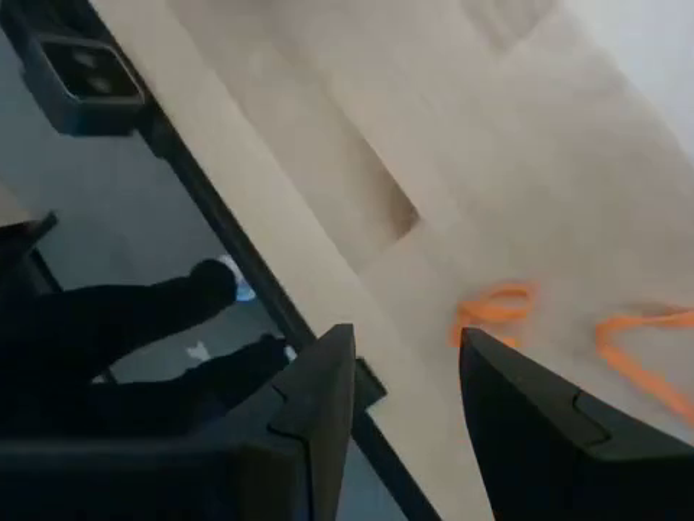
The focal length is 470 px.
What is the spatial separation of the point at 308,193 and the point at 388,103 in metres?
0.061

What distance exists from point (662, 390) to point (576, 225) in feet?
0.243

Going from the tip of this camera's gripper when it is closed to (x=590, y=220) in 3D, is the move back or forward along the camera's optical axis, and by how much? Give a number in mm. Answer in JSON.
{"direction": "forward", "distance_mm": 71}

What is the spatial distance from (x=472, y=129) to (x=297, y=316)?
13.6 cm

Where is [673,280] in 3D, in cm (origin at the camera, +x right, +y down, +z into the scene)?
(12.3, 0.7, 17.0)

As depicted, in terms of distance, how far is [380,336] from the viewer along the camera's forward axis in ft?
0.785

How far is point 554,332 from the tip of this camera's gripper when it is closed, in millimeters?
115

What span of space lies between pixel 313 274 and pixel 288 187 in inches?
1.87

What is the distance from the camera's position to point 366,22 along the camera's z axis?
208mm

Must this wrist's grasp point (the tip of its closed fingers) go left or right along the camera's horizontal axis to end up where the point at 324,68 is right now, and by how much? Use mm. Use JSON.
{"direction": "left", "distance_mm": 25}

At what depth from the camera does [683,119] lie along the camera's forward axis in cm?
15.8

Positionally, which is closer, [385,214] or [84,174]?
[385,214]

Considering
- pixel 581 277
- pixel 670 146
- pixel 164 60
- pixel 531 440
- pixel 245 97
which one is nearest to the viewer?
pixel 531 440

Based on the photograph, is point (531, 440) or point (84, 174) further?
point (84, 174)

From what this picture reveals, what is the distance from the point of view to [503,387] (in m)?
0.078

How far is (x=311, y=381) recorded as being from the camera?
7.5cm

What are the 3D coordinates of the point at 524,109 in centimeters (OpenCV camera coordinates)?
(7.1, -6.0, 18.3)

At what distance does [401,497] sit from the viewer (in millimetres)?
256

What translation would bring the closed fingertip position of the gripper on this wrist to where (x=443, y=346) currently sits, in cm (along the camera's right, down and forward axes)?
(3.1, 2.2, 11.5)

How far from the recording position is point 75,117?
0.807 feet

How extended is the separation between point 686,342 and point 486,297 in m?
0.077

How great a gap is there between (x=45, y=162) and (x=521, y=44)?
77.45 inches

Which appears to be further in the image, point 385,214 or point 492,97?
point 385,214

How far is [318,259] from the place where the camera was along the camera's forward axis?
248mm

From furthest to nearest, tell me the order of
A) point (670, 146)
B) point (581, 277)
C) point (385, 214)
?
point (385, 214) > point (581, 277) > point (670, 146)

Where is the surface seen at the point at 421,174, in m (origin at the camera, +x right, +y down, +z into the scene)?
(0.034, -0.039, 0.210)

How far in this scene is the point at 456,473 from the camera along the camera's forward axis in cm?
23.5
